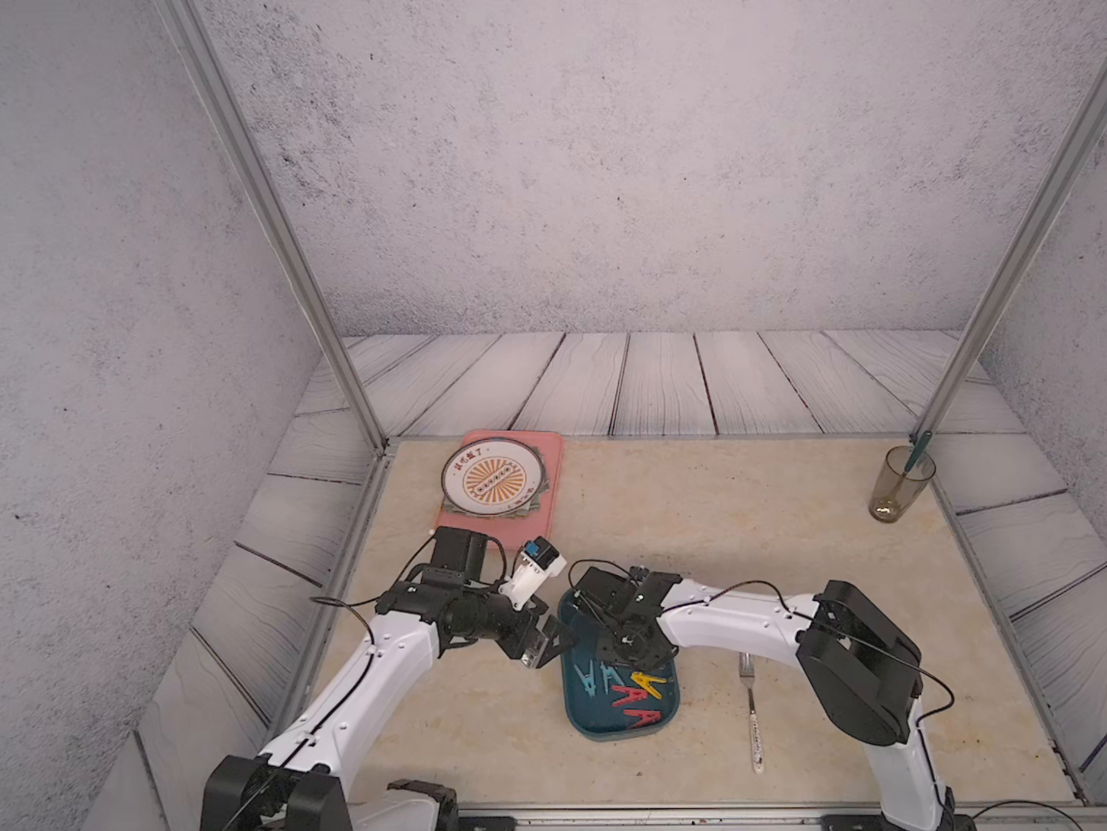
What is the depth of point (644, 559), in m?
1.048
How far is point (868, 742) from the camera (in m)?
0.529
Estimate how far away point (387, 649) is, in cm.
53.3
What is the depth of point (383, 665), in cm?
51.8
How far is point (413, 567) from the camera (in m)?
0.664
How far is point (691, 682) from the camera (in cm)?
90.4
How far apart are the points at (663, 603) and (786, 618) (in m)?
0.150
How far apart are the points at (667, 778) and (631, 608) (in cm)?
30.5
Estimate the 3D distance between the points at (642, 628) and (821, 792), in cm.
39.3
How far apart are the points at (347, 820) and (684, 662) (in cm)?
57.9
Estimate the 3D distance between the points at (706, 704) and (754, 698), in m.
0.073
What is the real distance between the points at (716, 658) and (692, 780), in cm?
18.6
